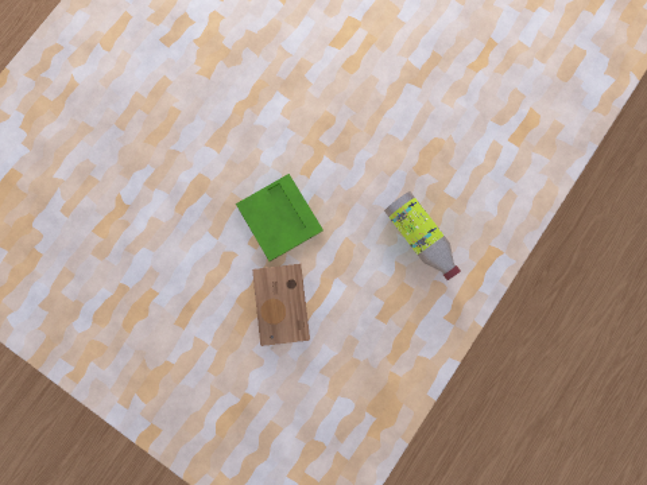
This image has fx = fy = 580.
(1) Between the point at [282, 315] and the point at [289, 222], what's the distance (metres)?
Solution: 0.177
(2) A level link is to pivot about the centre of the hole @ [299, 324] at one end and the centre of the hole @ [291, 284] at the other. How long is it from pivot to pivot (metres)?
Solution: 0.075
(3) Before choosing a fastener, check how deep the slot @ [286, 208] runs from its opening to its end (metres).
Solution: 0.008
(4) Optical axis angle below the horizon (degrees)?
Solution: 80
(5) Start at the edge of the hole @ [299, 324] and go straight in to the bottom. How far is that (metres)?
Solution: 0.007
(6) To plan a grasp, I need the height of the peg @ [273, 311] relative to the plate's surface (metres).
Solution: 0.019
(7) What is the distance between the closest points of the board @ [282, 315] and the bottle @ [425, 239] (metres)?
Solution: 0.181
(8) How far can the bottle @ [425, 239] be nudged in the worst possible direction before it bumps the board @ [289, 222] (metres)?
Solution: 0.117
